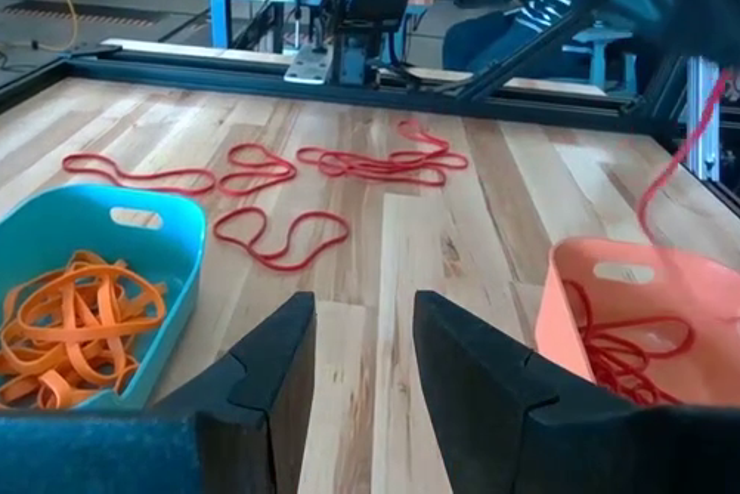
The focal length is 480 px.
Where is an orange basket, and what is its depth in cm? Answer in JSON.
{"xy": [696, 292], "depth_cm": 26.4}
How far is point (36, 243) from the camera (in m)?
0.270
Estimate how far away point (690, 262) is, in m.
0.262
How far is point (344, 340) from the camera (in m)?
0.276
